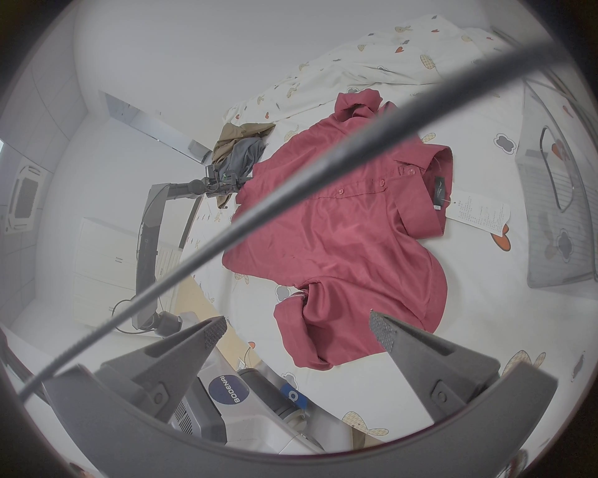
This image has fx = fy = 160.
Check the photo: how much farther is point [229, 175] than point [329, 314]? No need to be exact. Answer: 40 cm
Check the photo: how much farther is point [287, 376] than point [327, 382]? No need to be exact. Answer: 5 cm
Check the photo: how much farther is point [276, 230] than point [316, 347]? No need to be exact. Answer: 19 cm
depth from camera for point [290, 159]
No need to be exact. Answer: 47 cm
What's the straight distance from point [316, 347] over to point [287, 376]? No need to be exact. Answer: 13 cm
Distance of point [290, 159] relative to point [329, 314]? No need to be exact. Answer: 44 cm
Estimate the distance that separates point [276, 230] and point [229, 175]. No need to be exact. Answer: 41 cm
